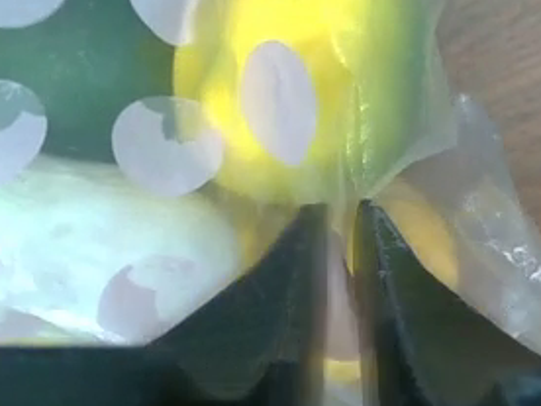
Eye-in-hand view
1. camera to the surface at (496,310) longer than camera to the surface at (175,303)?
yep
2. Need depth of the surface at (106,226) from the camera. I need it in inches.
7.9
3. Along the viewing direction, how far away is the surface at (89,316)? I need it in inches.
7.9
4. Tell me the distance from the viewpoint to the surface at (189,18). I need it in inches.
8.4
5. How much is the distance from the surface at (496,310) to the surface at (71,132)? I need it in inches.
6.2
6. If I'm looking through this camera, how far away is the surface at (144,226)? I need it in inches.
7.9
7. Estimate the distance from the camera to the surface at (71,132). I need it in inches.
8.1
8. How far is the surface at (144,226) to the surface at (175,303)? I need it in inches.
0.8
